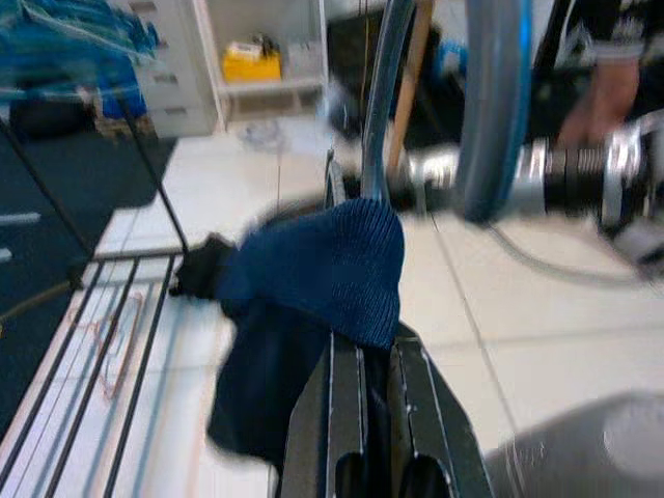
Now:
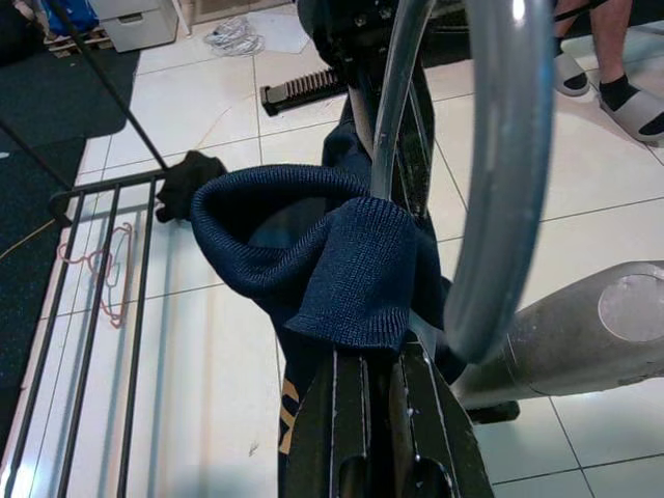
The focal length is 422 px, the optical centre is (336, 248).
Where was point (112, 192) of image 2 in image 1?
[131, 262]
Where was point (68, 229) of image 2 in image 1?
[81, 294]
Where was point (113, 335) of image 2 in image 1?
[104, 408]
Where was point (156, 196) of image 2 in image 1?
[172, 271]
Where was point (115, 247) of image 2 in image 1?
[123, 316]
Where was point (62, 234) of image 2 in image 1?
[73, 298]
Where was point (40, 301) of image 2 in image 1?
[37, 363]
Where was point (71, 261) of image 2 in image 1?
[78, 326]
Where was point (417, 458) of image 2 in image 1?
on the gripper
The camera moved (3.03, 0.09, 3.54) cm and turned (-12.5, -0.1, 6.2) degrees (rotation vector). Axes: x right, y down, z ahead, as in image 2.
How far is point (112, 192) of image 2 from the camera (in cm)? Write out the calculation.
In image 1: (131, 262)
Lens distortion: small
With the camera's turn undone = (131, 262) rotated by (12.5, 0.1, -6.2) degrees = (127, 192)
Parallax in x = 127 - 112 = 15 px
Pixels from centre = 127 - 336 = -209 px
Depth = (focal length · move right - pixels from centre · move ahead) / parallax = (422 · 3.03 - (-209) · 3.54) / 15 = (1278.66 - (-739.86)) / 15 = 2018.52 / 15 = 134.6 cm
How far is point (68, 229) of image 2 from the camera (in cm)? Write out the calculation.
In image 1: (81, 294)
Lens distortion: small
With the camera's turn undone = (81, 294) rotated by (12.5, 0.1, -6.2) degrees = (85, 229)
Parallax in x = 85 - 68 = 17 px
Pixels from centre = 85 - 336 = -251 px
Depth = (focal length · move right - pixels from centre · move ahead) / parallax = (422 · 3.03 - (-251) · 3.54) / 17 = (1278.66 - (-888.54)) / 17 = 2167.2 / 17 = 127.5 cm
